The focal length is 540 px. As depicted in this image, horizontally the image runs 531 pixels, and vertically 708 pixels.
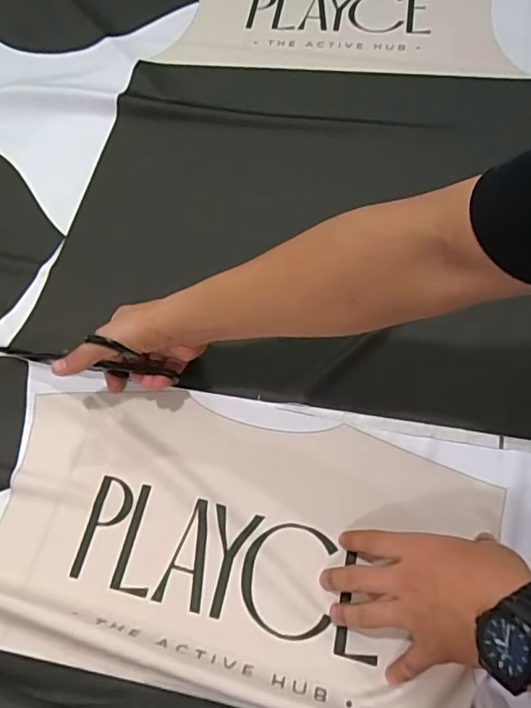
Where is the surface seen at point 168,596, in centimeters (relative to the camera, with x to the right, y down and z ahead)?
(-8.3, 20.8, 49.4)

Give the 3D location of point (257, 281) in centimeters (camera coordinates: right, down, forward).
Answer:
(-0.5, -5.9, 41.8)

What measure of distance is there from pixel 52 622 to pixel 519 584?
1.229 ft

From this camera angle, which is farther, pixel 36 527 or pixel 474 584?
pixel 36 527

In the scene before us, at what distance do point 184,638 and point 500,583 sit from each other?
0.262 metres

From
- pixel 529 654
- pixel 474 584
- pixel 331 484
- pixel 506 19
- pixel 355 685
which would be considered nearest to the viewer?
pixel 529 654

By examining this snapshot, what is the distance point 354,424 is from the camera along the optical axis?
532 mm

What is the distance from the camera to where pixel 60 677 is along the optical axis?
1.561ft

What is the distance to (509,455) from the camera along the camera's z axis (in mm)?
505

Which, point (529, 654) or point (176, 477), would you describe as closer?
point (529, 654)

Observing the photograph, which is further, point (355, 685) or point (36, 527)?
point (36, 527)

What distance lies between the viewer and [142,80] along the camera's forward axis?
0.741 m

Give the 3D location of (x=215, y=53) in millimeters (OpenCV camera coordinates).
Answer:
(-71, -437, 742)

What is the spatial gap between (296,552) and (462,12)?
0.787 m

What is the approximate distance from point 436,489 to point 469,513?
1.29 inches

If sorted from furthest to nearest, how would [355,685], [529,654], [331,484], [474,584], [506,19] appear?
[506,19], [331,484], [355,685], [474,584], [529,654]

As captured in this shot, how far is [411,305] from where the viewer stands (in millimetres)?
377

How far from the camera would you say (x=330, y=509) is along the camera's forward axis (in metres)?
0.509

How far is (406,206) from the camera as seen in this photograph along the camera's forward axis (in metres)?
0.356

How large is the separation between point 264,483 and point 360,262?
246 mm

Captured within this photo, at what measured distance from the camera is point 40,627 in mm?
488

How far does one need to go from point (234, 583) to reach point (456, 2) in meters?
0.842

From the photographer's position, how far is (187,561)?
0.504 meters
